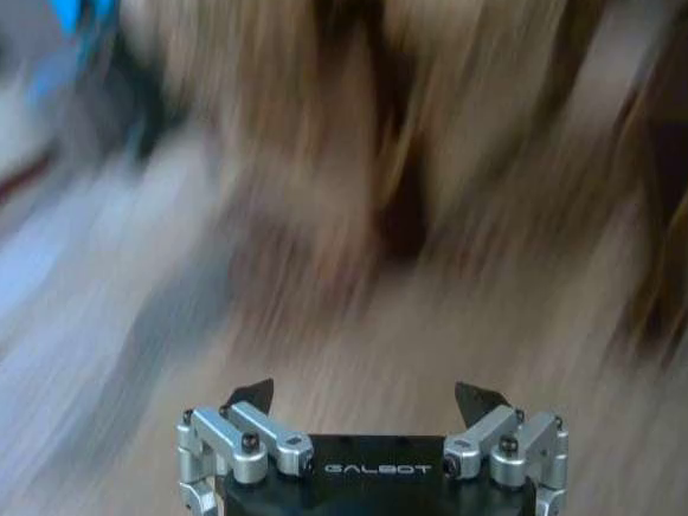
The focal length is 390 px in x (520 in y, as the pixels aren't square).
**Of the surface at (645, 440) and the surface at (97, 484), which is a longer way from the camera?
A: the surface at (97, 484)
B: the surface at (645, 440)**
A

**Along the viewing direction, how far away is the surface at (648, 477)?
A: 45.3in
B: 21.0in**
B

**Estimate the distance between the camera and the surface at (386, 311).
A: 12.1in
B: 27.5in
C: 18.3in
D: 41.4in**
B

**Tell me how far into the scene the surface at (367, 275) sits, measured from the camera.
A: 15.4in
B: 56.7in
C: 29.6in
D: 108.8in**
C

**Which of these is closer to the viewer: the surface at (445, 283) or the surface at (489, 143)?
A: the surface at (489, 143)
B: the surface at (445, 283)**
B

